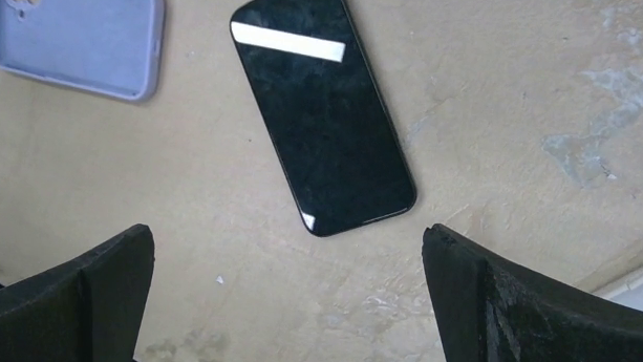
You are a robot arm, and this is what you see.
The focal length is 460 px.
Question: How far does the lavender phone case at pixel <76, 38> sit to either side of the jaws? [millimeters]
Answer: 155 to the left

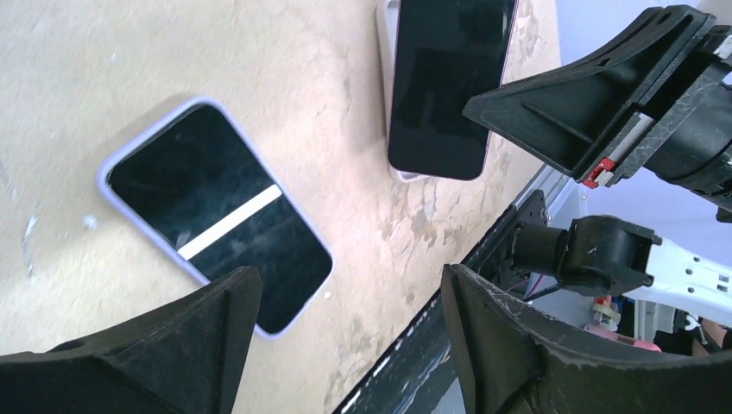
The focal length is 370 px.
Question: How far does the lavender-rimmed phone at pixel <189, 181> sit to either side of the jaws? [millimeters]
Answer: 91 to the left

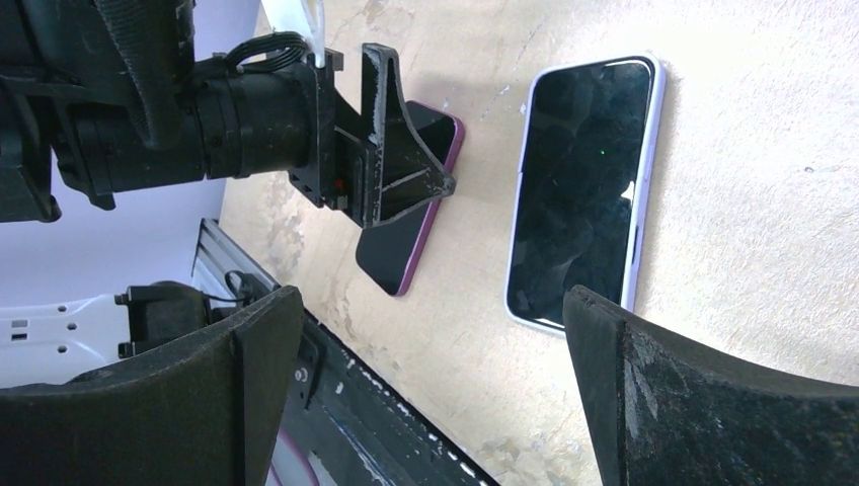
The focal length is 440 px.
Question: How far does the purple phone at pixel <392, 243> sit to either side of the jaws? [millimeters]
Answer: 35 to the left

